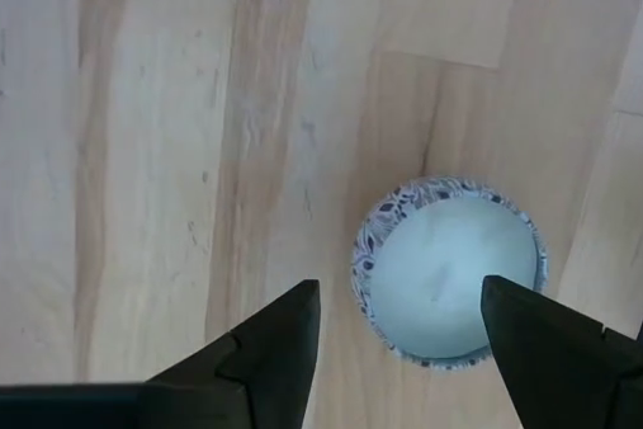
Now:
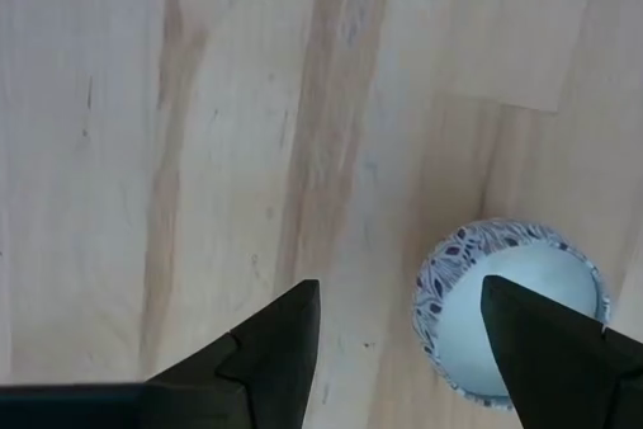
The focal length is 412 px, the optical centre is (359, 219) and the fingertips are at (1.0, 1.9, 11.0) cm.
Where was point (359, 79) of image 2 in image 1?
[292, 34]
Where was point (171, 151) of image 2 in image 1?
[97, 112]
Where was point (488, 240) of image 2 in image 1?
[421, 194]
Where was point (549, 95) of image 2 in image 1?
[490, 52]
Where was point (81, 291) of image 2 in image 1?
[11, 263]
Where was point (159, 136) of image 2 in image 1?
[82, 95]
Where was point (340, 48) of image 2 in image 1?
[270, 2]
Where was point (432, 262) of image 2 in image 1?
[367, 220]
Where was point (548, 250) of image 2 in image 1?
[481, 203]
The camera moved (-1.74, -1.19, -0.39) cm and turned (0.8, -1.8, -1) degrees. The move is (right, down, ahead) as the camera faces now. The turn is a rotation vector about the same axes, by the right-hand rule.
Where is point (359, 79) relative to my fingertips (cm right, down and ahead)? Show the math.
In image 1: (292, 34)
Lens distortion: small
With the camera's turn undone = (292, 34) rotated by (-0.8, 1.8, 1) degrees = (309, 41)
Shift in x = 309 − 359 = -50 px
Pixels from centre = 309 − 359 = -50 px
Depth = (focal length × move right − pixels from centre × move ahead) / shift = (412 × (-1.74) − (-50) × (-0.39)) / (-50) = (-716.88 − 19.5) / (-50) = -736.38 / (-50) = 14.7 cm
Right of the camera = (x − centre x) × depth / focal length = (359 − 359) × 14.7 / 412 = 0.0 cm
Down from the camera = (y − centre y) × depth / focal length = (79 − 219) × 14.7 / 412 = -5.0 cm
From the fingertips = (right, down, depth) − fingertips = (0.0, -5.0, 14.7) − (1.0, 1.9, 11.0) = (-1.0, -6.9, 3.7) cm
Would closing now pinch that exact spot? no
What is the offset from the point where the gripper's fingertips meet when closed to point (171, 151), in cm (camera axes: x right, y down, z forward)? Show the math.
In image 1: (97, 112)
Lens distortion: small
With the camera's turn undone = (97, 112) rotated by (-0.8, 1.8, 1) degrees = (118, 116)
Shift in x = 118 − 171 = -53 px
Pixels from centre = 118 − 359 = -241 px
Depth = (focal length × move right − pixels from centre × move ahead) / shift = (412 × (-1.74) − (-241) × (-0.39)) / (-53) = (-716.88 − 93.99) / (-53) = -810.87 / (-53) = 15.3 cm
Right of the camera = (x − centre x) × depth / focal length = (171 − 359) × 15.3 / 412 = -7.0 cm
Down from the camera = (y − centre y) × depth / focal length = (151 − 219) × 15.3 / 412 = -2.5 cm
From the fingertips = (right, down, depth) − fingertips = (-7.0, -2.5, 15.3) − (1.0, 1.9, 11.0) = (-8.0, -4.4, 4.3) cm
Would closing now pinch that exact spot? no
